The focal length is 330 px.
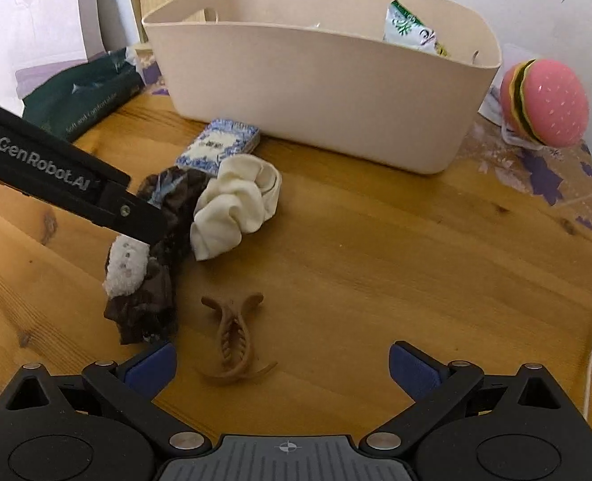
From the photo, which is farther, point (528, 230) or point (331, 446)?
point (528, 230)

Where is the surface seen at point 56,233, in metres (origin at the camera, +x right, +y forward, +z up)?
(-0.218, 0.247, 0.010)

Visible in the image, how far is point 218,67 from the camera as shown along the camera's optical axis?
0.757 feet

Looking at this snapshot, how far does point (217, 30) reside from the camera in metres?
0.202

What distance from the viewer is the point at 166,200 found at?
0.661ft

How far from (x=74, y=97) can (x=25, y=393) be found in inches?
14.75

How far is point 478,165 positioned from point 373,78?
14.3 cm

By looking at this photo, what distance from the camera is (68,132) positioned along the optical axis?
30.5cm

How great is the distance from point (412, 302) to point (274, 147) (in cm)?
17.0

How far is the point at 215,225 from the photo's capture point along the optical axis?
7.76 inches

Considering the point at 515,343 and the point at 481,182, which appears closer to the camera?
the point at 515,343

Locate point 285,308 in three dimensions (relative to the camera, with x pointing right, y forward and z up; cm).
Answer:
(-0.6, 19.7, -4.1)

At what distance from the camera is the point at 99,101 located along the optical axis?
32.0 centimetres

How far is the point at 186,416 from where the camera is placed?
163 mm

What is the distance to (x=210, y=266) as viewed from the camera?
0.708ft

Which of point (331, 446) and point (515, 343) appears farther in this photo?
point (515, 343)

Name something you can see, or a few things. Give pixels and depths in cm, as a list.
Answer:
- pink burger-shaped toy (547, 103): 21.4 cm
- dark green tissue box (80, 96): 30.6 cm
- beige bin (326, 87): 21.4 cm
- blue-and-white tissue pack (218, 145): 25.2 cm
- cream scrunchie (236, 206): 19.8 cm

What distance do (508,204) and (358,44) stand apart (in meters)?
0.176
